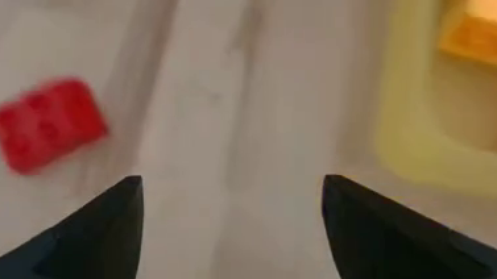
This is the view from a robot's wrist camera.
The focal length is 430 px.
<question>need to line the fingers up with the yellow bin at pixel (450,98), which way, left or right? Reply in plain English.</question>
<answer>To bring the tool in line with the yellow bin at pixel (450,98), nudge it right.</answer>
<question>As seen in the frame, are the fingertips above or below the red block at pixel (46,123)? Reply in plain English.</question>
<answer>The fingertips appear below the red block at pixel (46,123) in the frame.</answer>
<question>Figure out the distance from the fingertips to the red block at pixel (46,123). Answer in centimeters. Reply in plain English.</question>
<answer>Measured at the fingertips, my distance to the red block at pixel (46,123) is 11.5 cm.</answer>
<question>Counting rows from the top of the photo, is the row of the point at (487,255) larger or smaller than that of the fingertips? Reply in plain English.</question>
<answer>The row number is larger for the point at (487,255).</answer>
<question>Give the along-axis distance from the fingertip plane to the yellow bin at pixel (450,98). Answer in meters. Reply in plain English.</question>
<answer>Along the tool axis, the yellow bin at pixel (450,98) sits beyond the tool tip by 0.100 m.</answer>
